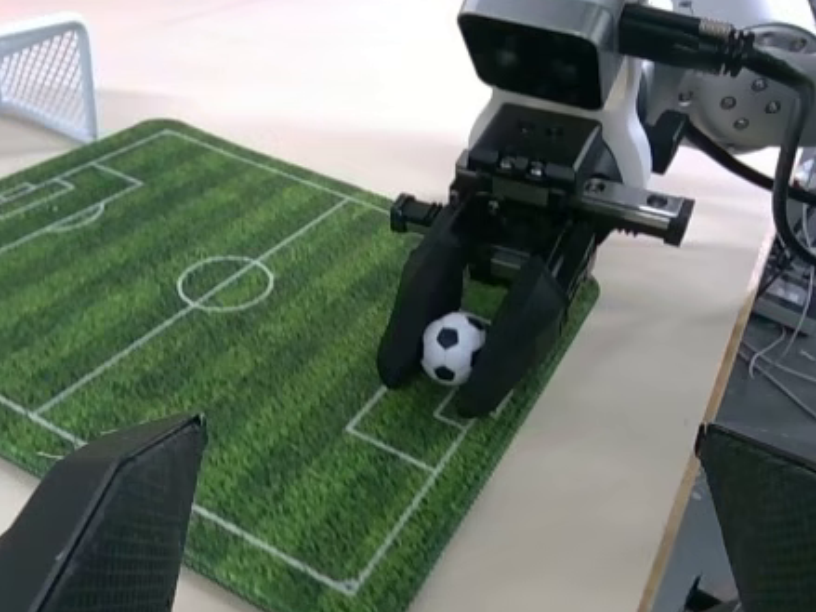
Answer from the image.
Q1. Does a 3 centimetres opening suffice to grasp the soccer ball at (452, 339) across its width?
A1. yep

